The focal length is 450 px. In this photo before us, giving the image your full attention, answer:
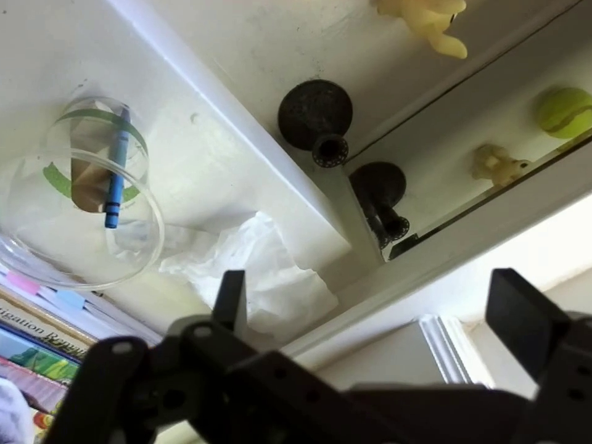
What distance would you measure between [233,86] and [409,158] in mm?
258

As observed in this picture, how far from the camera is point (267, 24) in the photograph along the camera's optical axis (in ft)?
1.64

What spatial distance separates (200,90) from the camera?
0.31 m

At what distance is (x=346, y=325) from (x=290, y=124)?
0.28 meters

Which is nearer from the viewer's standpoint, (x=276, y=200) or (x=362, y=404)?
(x=362, y=404)

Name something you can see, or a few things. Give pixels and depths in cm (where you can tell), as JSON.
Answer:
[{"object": "clear plastic cup", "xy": [66, 216]}, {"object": "crumpled white wad", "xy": [269, 271], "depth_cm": 38.7}]

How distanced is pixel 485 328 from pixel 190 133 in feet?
0.98

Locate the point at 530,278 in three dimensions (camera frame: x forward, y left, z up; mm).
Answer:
(378, -193, -47)

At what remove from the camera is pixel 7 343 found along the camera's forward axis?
34.8 centimetres

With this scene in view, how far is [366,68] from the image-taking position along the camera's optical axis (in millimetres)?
550

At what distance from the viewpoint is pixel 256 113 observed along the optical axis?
558 millimetres

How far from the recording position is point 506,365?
1.264 ft

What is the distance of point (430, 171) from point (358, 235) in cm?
23.4

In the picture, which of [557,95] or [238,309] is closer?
[238,309]

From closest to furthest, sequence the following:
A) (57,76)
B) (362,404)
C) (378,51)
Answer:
(362,404)
(57,76)
(378,51)

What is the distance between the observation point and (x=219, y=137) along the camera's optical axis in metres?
0.33

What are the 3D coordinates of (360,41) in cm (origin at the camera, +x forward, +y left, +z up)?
(52.9, -7.4, 20.9)

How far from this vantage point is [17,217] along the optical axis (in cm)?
34.5
